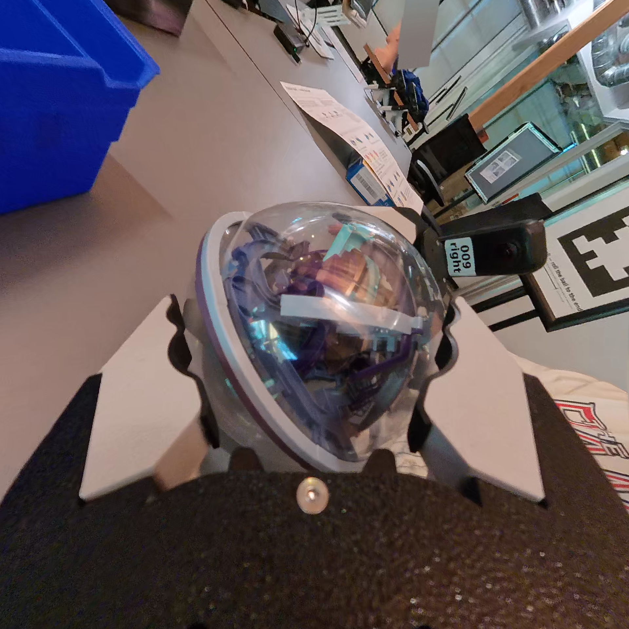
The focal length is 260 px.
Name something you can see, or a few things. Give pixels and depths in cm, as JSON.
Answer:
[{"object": "blue bin", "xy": [58, 102], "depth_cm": 11.3}]

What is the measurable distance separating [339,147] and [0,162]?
2.117 ft

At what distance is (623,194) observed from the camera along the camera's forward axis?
51.8 cm

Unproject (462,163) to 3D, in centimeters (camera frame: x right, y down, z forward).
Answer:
(149.8, -152.8, 266.7)

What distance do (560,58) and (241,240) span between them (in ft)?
13.609

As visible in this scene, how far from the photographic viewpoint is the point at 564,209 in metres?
0.583

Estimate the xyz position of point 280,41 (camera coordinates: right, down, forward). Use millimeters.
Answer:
(-84, -667, 645)

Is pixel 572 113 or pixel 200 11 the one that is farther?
pixel 572 113

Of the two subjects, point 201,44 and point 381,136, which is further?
point 381,136

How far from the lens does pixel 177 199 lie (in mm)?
239

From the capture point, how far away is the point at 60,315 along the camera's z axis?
15.1cm

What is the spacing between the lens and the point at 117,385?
77 mm

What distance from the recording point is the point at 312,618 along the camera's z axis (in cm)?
3.7

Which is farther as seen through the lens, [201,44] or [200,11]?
[200,11]

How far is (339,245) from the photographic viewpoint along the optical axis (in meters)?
0.134

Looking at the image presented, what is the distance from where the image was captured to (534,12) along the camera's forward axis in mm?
4343

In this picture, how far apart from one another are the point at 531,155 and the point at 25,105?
167.2cm
